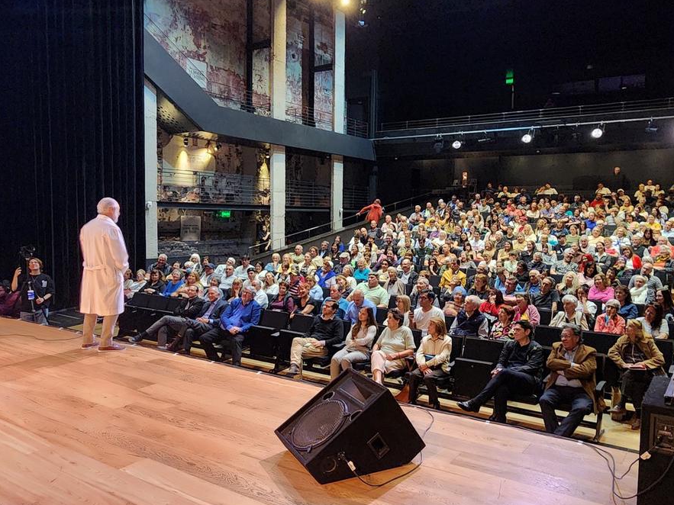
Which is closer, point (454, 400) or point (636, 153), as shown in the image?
point (454, 400)

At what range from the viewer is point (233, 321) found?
5.49m

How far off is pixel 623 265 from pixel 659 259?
0.78m

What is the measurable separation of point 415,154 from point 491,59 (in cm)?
416

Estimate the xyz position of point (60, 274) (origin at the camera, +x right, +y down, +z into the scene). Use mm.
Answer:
(-3581, 284, 6829)

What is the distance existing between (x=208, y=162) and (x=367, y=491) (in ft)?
41.5

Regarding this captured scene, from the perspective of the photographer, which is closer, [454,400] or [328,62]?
[454,400]

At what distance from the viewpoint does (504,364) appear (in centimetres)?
380

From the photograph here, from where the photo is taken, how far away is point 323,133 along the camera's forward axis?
1387 centimetres

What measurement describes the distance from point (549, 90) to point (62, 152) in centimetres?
1397

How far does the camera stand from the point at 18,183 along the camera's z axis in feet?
22.1

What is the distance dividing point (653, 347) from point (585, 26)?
44.8ft

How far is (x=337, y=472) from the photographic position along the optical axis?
202 centimetres

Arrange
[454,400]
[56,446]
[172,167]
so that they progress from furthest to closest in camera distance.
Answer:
[172,167]
[454,400]
[56,446]

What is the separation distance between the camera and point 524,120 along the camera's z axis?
13.2 m

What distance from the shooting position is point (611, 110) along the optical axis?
45.2 ft

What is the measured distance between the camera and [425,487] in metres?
1.95

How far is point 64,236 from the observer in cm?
681

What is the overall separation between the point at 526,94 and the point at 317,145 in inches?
283

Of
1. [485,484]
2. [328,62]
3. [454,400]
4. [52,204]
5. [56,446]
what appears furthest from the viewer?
[328,62]

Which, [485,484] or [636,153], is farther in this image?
[636,153]

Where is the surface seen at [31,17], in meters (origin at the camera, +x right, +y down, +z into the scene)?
(-3.69, -2.86, 6.40)

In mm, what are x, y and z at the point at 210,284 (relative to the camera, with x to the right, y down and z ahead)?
(-1784, 450, 7299)
